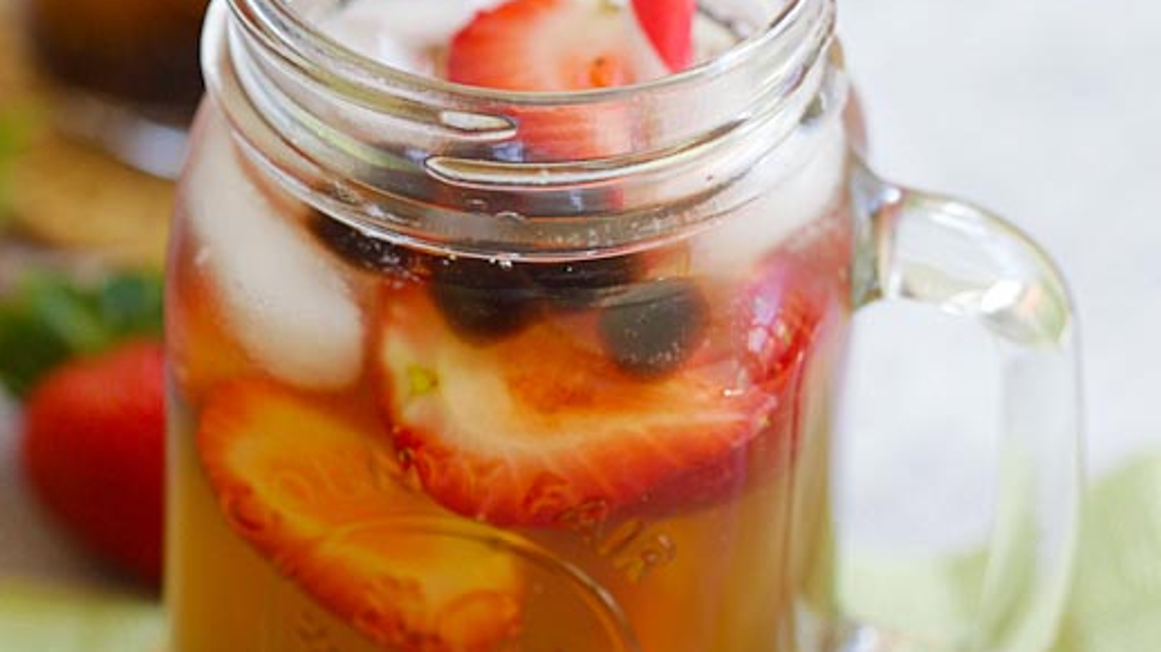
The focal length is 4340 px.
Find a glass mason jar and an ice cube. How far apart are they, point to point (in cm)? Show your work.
Glass mason jar: at (545, 395), depth ≈ 47.4 cm
Ice cube: at (272, 274), depth ≈ 48.5 cm
Offset in the image plane ≈ 3.3 cm
Depth offset = 48.5 - 47.4 = 1.1 cm
Total distance = √(offset in the image plane² + depth offset²) = √(3.3² + 1.1²) = 3.5 cm
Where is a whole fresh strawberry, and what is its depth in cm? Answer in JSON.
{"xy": [88, 406], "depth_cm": 59.0}
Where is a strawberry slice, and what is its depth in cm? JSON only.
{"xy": [559, 422], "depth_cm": 47.5}
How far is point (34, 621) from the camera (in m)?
0.583
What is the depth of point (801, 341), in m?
0.489
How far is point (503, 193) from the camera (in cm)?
46.7
